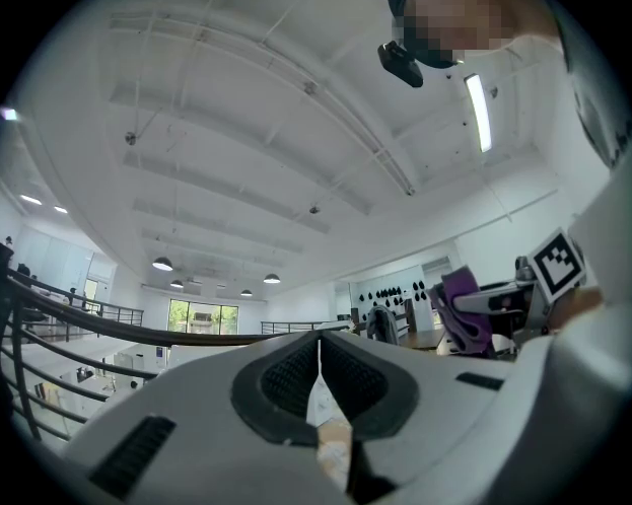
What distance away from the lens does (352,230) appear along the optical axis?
416.1 centimetres

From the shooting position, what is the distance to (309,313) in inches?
201.94

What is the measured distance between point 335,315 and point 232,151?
16.309 ft

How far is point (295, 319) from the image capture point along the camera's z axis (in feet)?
17.778

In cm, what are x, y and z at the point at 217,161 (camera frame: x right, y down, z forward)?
(-184.8, -171.2, 233.6)

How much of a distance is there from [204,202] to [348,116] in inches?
138.56

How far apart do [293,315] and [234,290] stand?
2.701m

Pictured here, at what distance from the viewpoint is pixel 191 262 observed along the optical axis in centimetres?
497.3

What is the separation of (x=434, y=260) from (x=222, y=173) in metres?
6.200

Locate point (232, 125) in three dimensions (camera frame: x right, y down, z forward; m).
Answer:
(-1.284, -1.971, 1.781)

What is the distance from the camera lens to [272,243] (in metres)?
4.819

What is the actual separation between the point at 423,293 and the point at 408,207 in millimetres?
2771

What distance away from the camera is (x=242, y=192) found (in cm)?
314.5

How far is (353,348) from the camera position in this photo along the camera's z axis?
0.256ft

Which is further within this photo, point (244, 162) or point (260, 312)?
point (260, 312)

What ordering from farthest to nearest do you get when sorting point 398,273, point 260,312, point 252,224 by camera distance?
1. point 260,312
2. point 398,273
3. point 252,224

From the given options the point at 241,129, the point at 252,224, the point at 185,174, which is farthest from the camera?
the point at 252,224

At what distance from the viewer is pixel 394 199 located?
3.425m

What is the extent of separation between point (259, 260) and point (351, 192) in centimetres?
404.4

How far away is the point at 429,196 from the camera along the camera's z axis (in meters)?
2.741

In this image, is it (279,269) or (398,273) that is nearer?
(398,273)

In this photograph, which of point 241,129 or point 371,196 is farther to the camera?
point 371,196

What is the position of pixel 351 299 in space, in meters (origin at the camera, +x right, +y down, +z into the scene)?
(1.376, 1.833, 5.685)
